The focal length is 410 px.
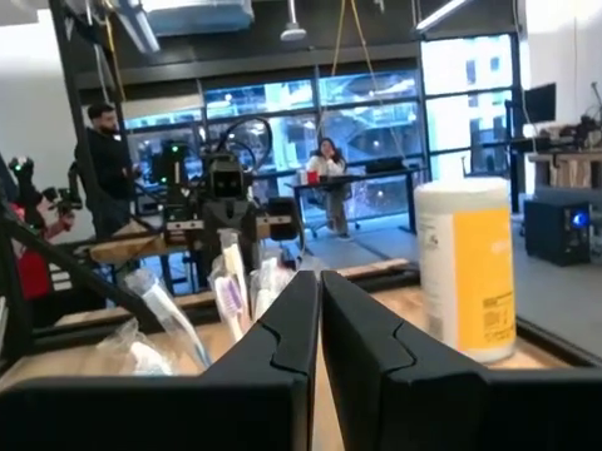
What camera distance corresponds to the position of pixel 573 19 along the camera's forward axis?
12.704 feet

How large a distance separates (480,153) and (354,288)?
5296 mm

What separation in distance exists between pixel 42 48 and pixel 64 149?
2.647 feet

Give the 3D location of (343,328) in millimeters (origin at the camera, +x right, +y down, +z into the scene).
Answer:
(8, 20, 79)

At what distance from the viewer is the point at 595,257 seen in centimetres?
317.7

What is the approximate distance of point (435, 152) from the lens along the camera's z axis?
16.038 ft

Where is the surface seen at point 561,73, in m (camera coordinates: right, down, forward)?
(2.555, -1.497, 4.060)

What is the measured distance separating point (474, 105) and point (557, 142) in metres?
1.446

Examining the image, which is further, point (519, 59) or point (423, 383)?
point (519, 59)

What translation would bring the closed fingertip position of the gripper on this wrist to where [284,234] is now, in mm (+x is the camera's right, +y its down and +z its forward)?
(-31, -4, 470)

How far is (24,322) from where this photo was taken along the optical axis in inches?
25.79

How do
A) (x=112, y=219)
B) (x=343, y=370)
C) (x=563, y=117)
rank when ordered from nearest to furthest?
(x=343, y=370) → (x=112, y=219) → (x=563, y=117)

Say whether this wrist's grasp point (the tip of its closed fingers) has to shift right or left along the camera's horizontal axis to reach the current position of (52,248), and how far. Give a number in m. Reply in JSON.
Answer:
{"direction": "left", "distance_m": 0.416}

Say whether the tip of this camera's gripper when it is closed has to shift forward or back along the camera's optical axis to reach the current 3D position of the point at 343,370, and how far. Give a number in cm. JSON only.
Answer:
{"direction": "back", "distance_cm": 2.8}

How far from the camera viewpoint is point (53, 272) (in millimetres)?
1663

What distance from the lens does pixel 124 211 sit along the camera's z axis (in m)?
2.028

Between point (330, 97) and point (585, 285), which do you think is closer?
point (585, 285)

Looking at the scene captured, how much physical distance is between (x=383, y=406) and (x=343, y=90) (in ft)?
16.071

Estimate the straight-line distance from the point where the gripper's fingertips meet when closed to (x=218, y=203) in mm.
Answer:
446

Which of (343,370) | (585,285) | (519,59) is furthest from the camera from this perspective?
(519,59)

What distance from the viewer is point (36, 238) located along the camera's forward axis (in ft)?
2.118

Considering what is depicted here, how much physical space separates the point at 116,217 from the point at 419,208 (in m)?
1.748

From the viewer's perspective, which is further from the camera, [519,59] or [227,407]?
[519,59]

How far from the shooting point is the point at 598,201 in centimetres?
303.0

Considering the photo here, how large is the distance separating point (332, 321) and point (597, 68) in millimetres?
4705

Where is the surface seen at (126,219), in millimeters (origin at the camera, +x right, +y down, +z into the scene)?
(-884, -29, 2027)

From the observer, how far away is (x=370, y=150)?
15.695 ft
